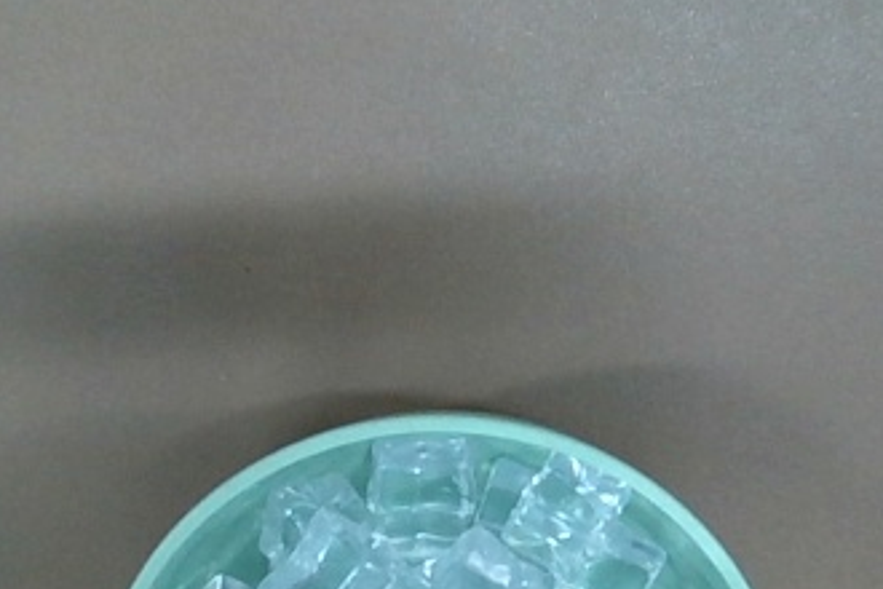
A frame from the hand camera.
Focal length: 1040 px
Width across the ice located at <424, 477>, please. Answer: 2.1 cm
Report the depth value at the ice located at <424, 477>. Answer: 20.3 cm
